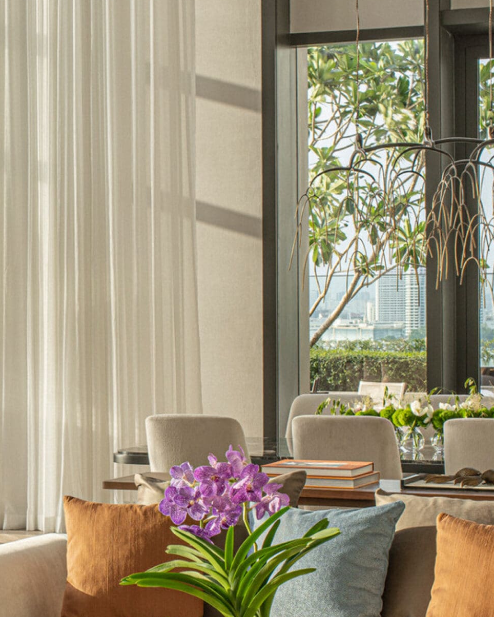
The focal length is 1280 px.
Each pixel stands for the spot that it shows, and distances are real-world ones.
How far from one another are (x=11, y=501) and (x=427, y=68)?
12.1 ft

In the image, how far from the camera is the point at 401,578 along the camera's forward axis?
3.52 metres

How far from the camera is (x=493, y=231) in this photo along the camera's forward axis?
5294 mm

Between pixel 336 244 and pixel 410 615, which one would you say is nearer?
pixel 410 615

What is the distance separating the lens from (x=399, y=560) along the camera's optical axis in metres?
3.54

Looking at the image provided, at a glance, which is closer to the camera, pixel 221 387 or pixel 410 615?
pixel 410 615

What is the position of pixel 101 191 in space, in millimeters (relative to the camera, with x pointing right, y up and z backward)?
(-899, 723, -7921)

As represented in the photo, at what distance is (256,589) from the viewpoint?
2379mm

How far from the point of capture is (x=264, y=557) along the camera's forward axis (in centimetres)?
236

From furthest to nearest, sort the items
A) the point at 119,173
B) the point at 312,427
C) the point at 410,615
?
the point at 119,173 > the point at 312,427 > the point at 410,615

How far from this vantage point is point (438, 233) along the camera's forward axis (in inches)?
318

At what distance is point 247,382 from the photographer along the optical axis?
26.3 ft

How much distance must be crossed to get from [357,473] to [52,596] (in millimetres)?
1331

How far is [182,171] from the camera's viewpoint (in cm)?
786

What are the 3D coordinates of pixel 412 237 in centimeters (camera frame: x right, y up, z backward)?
(109, 47, -851)

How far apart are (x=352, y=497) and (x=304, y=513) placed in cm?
99

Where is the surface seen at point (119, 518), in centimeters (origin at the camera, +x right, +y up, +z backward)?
(-37, -61, -366)

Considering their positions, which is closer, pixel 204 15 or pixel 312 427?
pixel 312 427

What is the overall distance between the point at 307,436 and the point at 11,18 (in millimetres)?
3963

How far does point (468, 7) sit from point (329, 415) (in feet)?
10.7

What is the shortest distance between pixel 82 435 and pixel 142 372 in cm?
54

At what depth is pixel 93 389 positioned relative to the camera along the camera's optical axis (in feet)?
25.8

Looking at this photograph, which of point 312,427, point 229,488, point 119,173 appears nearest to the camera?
point 229,488
